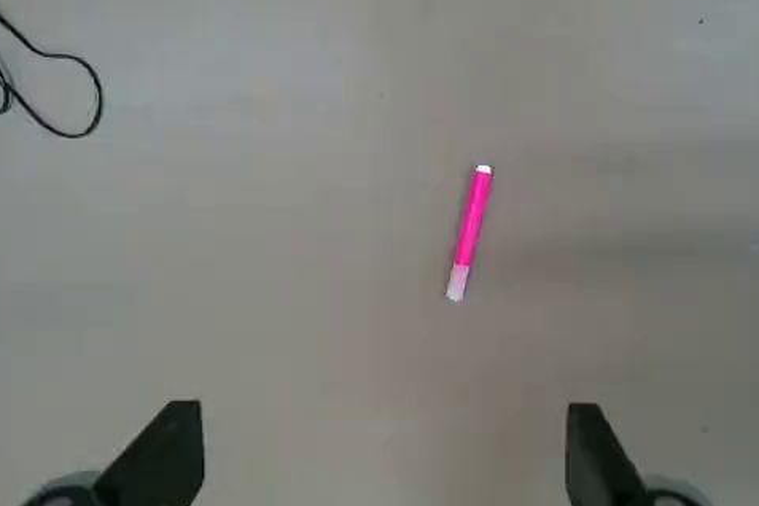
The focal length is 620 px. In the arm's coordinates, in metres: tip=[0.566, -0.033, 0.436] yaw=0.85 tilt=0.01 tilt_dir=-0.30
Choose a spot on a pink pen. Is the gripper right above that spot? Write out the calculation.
Pink pen: at (484, 172)
Where the gripper would land: (417, 202)
Offset right in the picture: about 0.061 m
Offset up in the picture: about 0.029 m
Picture right, in the arm's axes = (cos(yaw), sin(yaw)) = (cos(0.85), sin(0.85)) = (0.660, 0.751)
Picture up, in the arm's axes = (-sin(yaw), cos(yaw)) = (-0.751, 0.660)
Move = offset right * picture right + offset up * picture up = 0.061 * (0.660, 0.751) + 0.029 * (-0.751, 0.660) = (0.018, 0.065) m
New position = tip + move = (0.566, -0.033) + (0.018, 0.065) = (0.584, 0.032) m
Length of the move = sqrt(0.018^2 + 0.065^2) = 0.067 m
Lined up (within 0.02 m)? 0.067 >= 0.02, so no
